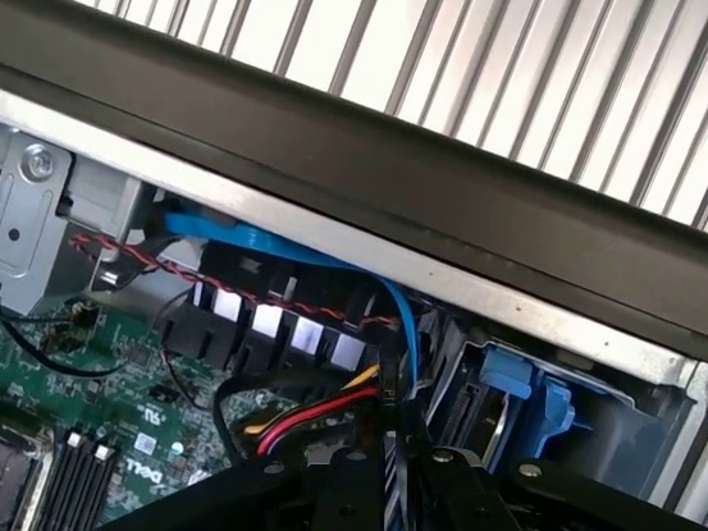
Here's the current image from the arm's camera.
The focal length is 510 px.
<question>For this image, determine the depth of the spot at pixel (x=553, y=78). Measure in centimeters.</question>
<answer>Estimated at 32 centimeters.</answer>
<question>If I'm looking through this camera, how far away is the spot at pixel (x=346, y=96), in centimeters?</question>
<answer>About 33 centimeters from the camera.</answer>
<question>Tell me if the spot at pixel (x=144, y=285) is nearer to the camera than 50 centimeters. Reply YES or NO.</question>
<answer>YES</answer>
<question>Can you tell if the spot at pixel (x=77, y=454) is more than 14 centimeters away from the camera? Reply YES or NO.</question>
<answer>YES</answer>
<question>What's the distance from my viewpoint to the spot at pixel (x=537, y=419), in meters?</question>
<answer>I'd estimate 0.20 meters.</answer>
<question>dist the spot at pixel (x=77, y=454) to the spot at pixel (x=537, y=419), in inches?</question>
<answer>I'd say 12 inches.</answer>
